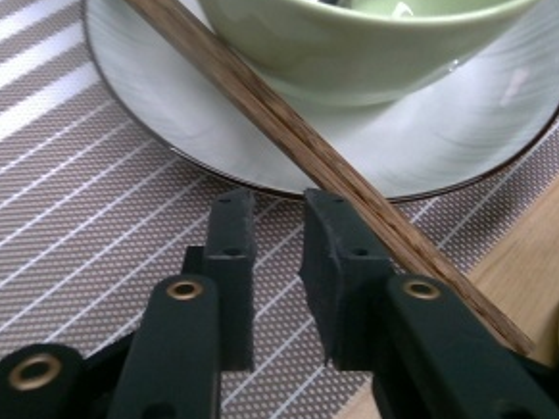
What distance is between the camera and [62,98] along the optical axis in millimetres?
160

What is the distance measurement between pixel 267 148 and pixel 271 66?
1.71 inches

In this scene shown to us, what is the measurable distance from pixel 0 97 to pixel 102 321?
103 mm

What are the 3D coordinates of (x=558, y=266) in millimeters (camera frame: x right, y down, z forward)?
(99, 20, 159)

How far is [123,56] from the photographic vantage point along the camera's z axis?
146mm

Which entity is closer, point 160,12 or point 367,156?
point 160,12

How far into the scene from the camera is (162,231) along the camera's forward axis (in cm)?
14.4

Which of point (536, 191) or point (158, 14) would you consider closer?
point (158, 14)

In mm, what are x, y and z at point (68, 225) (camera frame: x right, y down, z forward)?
(-75, 6, 140)

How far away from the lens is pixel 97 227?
0.142 m

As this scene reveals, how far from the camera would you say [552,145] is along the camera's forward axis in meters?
0.180

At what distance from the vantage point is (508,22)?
0.107m

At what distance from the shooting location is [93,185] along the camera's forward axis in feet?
0.484

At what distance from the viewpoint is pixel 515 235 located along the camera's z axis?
16.2cm

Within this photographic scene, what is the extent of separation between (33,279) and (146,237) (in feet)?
0.130

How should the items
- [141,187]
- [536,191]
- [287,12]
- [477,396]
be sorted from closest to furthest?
[477,396], [287,12], [141,187], [536,191]

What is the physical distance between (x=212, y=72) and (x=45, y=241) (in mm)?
82

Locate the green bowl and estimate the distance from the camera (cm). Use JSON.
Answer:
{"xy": [367, 29], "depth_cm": 9.8}

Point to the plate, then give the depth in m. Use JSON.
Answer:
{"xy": [446, 145], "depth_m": 0.158}
